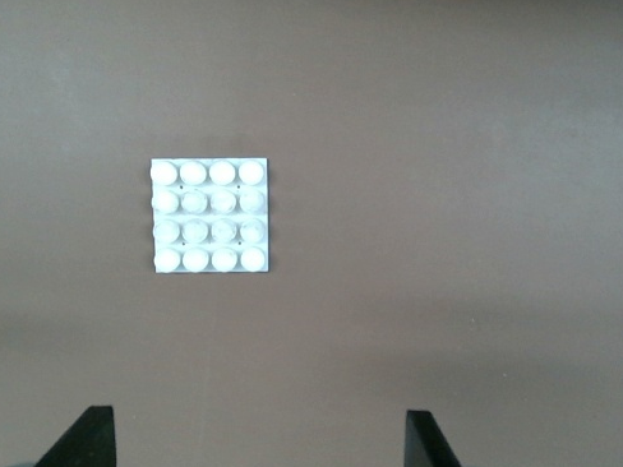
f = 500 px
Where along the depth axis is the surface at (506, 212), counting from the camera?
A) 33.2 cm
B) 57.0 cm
B) 57.0 cm
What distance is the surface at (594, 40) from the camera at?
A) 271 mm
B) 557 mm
B) 557 mm
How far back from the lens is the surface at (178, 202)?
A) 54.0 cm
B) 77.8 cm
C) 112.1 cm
A) 54.0 cm
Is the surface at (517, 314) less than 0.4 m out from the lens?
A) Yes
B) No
B) No
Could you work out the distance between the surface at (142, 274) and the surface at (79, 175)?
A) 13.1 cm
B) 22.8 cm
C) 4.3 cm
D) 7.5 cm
A) 13.1 cm
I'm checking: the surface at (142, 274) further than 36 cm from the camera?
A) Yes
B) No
A) Yes
